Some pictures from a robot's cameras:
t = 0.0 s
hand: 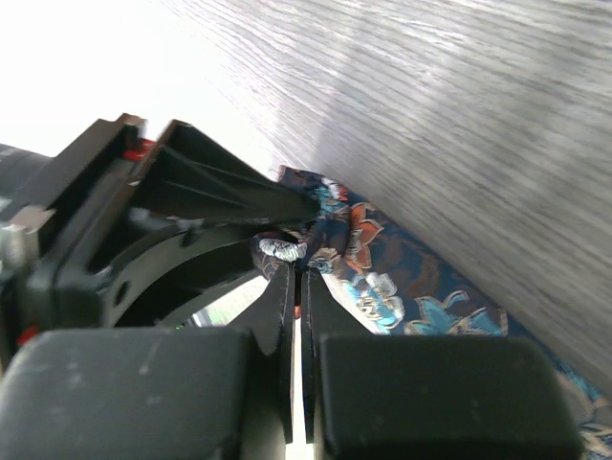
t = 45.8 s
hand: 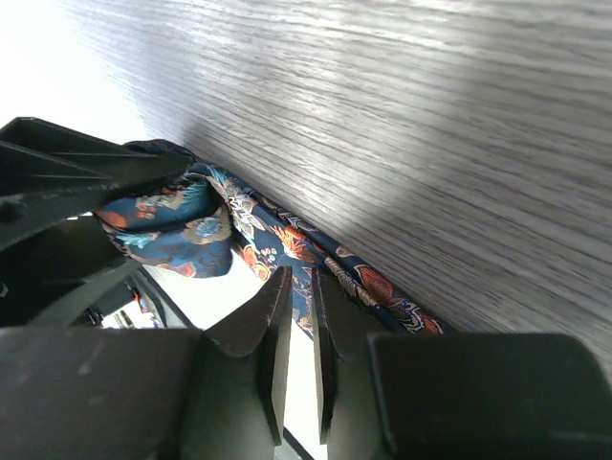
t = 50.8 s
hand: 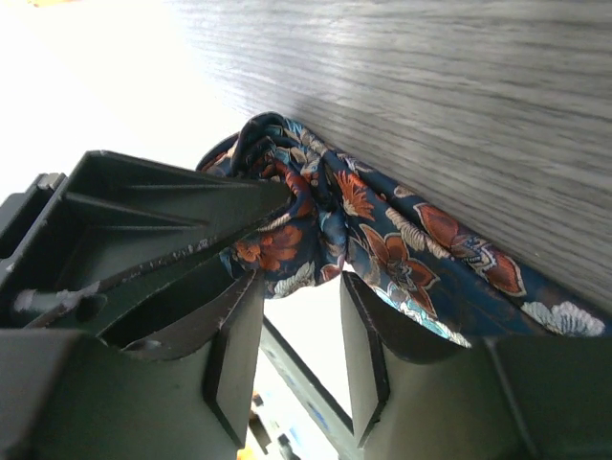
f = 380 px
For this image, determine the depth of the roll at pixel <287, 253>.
Depth: 0.15 m.
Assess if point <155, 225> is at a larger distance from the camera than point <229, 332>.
yep
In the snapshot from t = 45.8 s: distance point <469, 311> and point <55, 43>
The distance is about 0.35 m.
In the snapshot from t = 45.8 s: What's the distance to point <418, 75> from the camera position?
Roughly 0.08 m.
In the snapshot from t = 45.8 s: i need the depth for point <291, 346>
Approximately 0.23 m.
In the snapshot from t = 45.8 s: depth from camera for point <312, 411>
Close to 0.26 m.
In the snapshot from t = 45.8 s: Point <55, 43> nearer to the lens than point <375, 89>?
nope
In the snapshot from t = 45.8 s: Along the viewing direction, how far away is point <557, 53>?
Depth: 0.06 m.
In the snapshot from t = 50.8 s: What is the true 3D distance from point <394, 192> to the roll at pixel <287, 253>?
That's roughly 0.05 m.
